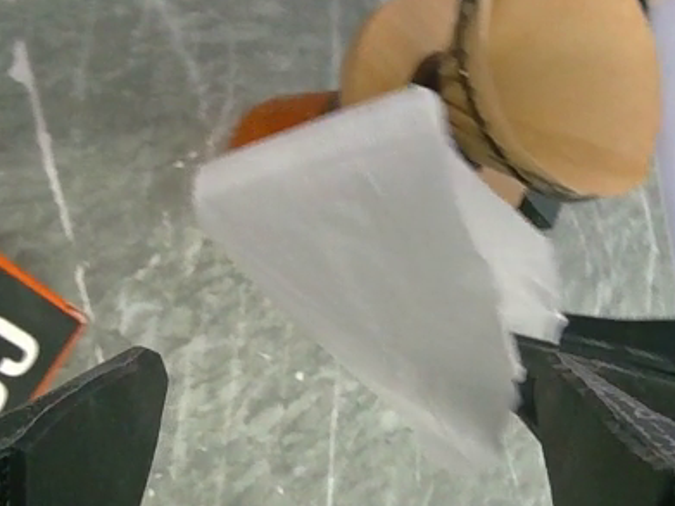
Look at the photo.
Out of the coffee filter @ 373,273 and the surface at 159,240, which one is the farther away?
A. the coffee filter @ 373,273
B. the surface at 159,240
B
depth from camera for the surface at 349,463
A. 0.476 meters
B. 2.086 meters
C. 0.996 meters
A
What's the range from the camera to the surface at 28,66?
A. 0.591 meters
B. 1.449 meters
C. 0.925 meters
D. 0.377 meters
D
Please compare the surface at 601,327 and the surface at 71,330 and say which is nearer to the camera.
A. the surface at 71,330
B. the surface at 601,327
B
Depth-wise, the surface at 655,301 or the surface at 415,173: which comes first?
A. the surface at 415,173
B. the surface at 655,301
A
